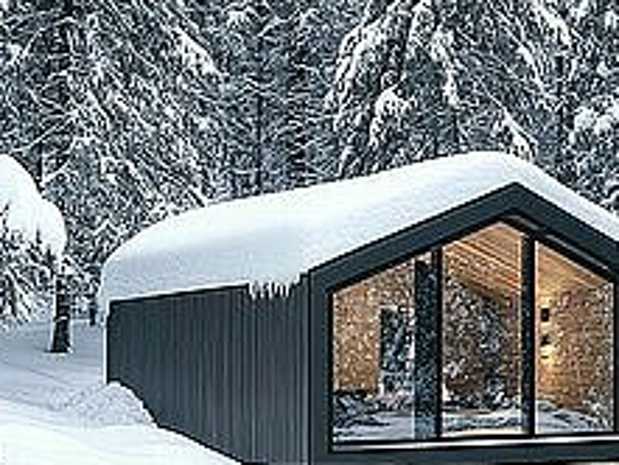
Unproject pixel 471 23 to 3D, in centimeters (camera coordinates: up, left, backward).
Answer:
(363, -282, -2630)

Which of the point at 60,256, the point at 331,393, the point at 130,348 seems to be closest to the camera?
the point at 60,256

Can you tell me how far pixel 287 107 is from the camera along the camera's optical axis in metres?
31.4

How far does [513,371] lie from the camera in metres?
16.5

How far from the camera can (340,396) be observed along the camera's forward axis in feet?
51.0

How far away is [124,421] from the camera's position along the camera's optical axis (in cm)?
1950

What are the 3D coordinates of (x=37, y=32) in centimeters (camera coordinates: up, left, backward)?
(330, 443, -2573)

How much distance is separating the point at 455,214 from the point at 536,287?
60.4 inches

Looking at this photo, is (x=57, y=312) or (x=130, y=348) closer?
(x=130, y=348)

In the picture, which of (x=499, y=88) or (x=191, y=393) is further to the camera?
(x=499, y=88)

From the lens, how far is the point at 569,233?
52.9 ft

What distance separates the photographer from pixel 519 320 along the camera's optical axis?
649 inches

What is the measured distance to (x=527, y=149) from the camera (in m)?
26.3

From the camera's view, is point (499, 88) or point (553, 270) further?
point (499, 88)

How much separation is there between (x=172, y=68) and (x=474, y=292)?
12.9m

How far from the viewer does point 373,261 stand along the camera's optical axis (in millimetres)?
15272

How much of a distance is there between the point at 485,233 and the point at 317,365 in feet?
8.40

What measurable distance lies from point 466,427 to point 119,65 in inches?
493

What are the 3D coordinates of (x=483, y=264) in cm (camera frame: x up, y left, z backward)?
(-35, -187, -1628)

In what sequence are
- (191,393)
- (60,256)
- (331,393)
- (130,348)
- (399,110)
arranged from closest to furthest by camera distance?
(60,256) < (331,393) < (191,393) < (130,348) < (399,110)

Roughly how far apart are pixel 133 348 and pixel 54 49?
6.93m

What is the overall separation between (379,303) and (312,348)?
1204 mm

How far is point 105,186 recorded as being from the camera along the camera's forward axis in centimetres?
2577
